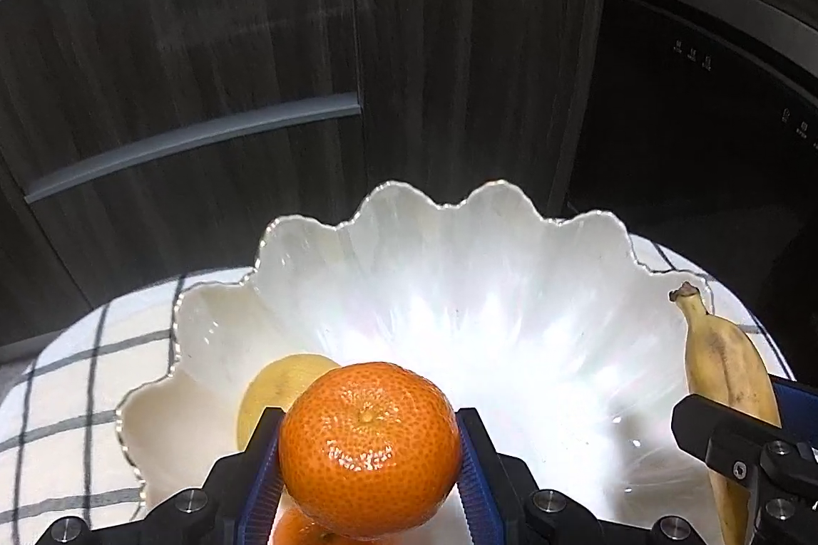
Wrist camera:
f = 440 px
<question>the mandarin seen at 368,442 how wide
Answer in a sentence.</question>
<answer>That'd be about 4.4 centimetres.</answer>
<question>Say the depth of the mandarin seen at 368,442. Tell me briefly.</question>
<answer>Around 9.2 centimetres.</answer>
